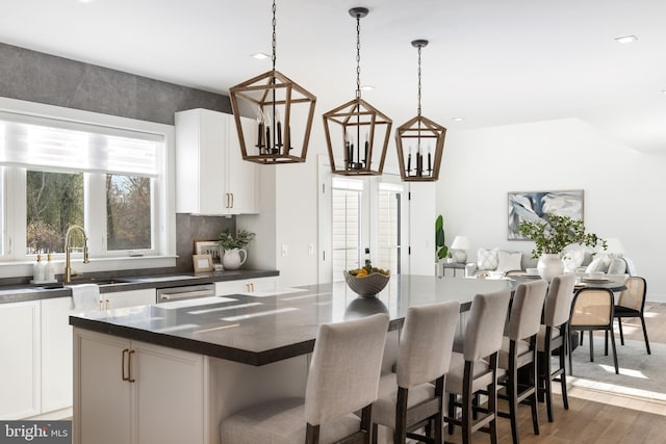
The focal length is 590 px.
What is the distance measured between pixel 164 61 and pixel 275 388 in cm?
309

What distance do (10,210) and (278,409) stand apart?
119 inches

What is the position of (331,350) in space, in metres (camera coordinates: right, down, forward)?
(-0.01, 0.43, 1.97)

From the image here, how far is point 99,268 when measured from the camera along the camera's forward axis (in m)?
4.79

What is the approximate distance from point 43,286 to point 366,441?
2.99 metres

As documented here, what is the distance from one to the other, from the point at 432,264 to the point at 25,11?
580 centimetres

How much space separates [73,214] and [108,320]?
248 centimetres

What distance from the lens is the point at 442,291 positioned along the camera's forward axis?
12.3 ft

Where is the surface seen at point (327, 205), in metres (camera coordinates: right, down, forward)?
(-0.06, -0.18, 6.27)

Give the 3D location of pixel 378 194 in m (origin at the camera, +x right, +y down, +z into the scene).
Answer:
(0.55, -0.33, 7.14)

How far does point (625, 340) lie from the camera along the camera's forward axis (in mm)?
6734

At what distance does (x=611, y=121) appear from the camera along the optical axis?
23.7ft

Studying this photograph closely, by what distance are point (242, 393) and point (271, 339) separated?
11.7 inches

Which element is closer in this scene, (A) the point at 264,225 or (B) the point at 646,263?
(A) the point at 264,225

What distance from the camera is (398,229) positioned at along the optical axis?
24.8ft

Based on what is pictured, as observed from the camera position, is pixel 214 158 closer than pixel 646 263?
Yes

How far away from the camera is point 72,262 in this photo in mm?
4598

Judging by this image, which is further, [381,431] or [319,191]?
[319,191]

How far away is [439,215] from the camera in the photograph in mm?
11797

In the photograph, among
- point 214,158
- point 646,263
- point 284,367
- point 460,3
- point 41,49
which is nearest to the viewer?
point 284,367

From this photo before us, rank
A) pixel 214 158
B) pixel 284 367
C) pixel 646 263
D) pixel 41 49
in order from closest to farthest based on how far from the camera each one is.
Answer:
pixel 284 367, pixel 41 49, pixel 214 158, pixel 646 263

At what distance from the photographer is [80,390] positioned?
8.84ft

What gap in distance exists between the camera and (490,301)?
2.92 meters
